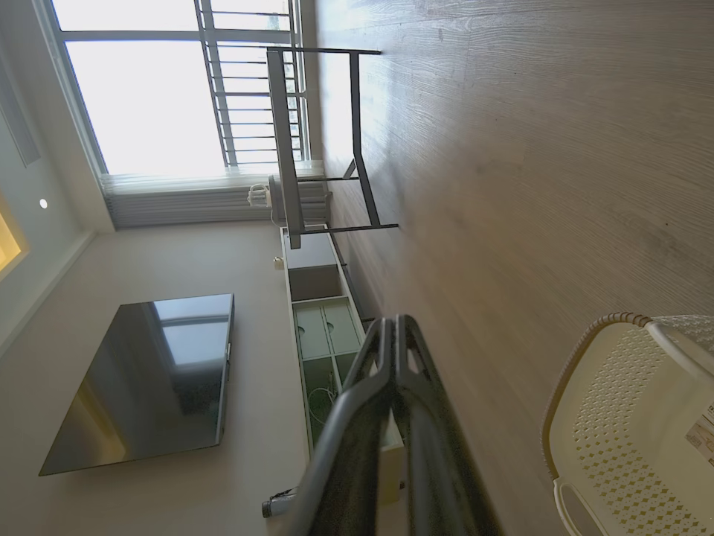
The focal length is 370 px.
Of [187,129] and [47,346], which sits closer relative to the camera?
[47,346]

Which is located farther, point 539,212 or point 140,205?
point 140,205

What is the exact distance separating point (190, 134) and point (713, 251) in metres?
3.538

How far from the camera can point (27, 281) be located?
2.515m

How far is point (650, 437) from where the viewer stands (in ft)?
1.417

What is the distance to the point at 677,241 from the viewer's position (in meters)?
0.411

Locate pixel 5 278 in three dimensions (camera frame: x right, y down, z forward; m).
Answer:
(-2.131, 0.066, 2.341)

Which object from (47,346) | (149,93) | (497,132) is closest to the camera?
(497,132)

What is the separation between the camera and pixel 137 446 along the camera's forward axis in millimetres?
1499

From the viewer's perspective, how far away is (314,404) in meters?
1.710

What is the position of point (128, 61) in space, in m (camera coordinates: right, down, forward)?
(-1.731, -1.568, 2.869)

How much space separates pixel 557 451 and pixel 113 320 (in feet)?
7.680

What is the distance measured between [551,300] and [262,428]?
1.433 meters

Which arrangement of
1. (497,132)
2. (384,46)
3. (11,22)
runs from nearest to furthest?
(497,132) < (384,46) < (11,22)

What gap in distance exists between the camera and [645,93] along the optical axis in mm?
430

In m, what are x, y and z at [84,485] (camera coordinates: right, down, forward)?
(-1.041, 0.833, 1.456)

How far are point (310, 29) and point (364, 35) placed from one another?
147.7 cm

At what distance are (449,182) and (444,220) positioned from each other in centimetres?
11.7

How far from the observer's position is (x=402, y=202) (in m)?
1.458

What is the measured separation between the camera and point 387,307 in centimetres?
188.1

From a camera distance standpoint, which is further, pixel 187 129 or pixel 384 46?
pixel 187 129

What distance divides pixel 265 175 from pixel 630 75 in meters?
3.149

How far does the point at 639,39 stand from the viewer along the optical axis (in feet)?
1.397
